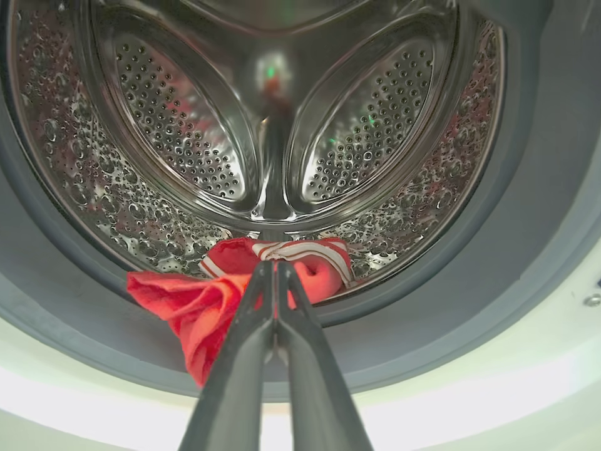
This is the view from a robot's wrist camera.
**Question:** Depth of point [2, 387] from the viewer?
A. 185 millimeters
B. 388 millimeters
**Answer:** A. 185 millimeters

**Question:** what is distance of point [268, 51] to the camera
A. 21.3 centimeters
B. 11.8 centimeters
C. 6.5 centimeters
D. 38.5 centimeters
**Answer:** D. 38.5 centimeters

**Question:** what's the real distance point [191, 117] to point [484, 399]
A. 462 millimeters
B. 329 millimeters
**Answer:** A. 462 millimeters

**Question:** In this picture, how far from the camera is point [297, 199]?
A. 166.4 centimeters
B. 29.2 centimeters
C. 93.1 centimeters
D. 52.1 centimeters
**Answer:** D. 52.1 centimeters

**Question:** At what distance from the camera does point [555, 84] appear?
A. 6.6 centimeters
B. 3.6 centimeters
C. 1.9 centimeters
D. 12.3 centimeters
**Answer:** D. 12.3 centimeters

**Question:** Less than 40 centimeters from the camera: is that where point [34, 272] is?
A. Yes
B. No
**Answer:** A. Yes

